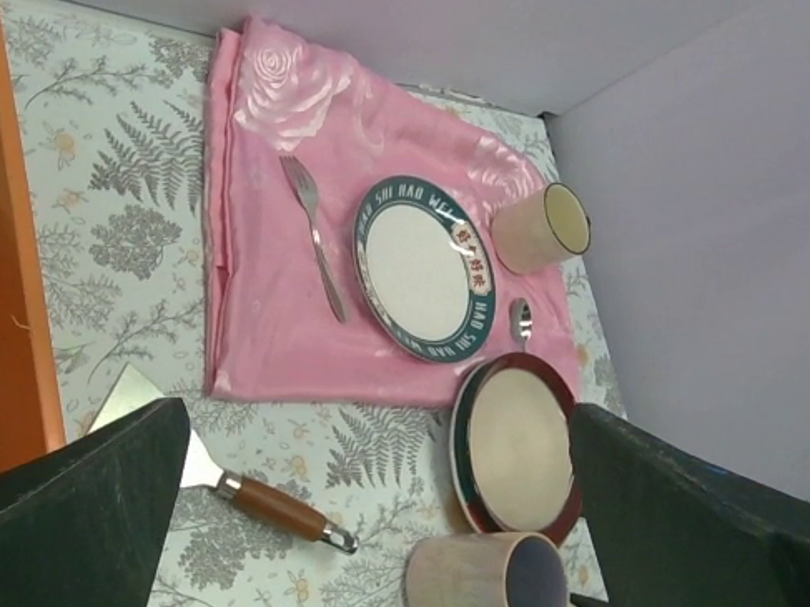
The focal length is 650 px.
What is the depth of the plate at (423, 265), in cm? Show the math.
Actual size ≈ 20.0 cm
Opposite edges: (387, 178), (460, 360)
Size in the image = √((460 - 387)² + (360 - 178)²) = 196 px
Distance = focal length · actual size / size in the image = 650 · 20.0 / 196 = 66.3 cm
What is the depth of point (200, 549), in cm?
46.6
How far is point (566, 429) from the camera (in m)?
0.74
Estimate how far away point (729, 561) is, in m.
0.08
